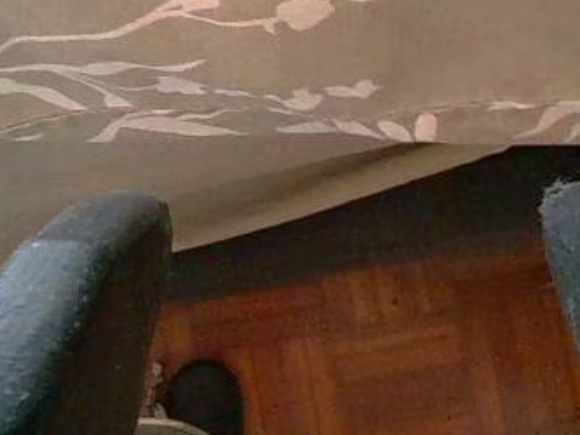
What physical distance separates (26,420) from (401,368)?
0.838 metres

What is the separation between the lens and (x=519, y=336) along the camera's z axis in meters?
0.881

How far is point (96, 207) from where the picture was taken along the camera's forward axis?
8.8 cm

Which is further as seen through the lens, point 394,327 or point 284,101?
point 394,327

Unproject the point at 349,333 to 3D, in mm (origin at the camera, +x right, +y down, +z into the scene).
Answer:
(72, 143, 863)

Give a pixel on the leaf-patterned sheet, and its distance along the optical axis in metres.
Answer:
(303, 4), 0.190 metres

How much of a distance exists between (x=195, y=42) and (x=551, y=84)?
120 millimetres

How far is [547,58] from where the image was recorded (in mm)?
222

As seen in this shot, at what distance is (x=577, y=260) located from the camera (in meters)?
0.089

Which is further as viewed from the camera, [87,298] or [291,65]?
[291,65]

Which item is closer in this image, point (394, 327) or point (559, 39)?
point (559, 39)

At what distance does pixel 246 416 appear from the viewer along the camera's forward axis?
0.836 m

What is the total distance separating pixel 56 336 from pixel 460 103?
195 mm

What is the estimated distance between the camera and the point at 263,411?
2.756 feet

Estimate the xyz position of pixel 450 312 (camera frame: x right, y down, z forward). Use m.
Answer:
(0.201, 0.120, 0.877)

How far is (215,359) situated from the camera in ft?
2.756

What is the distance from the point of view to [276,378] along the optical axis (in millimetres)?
847

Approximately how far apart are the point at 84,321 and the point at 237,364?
79.6 centimetres
